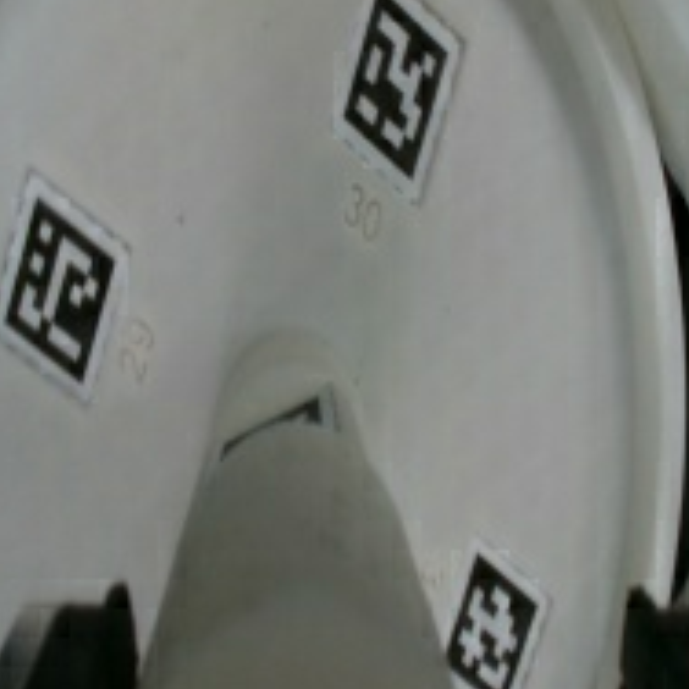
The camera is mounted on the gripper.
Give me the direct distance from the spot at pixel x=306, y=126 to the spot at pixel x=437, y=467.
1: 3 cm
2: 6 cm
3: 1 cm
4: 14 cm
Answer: 2: 6 cm
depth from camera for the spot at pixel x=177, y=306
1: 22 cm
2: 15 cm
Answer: 2: 15 cm
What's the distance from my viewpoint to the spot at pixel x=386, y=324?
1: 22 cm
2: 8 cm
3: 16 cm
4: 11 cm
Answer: 3: 16 cm
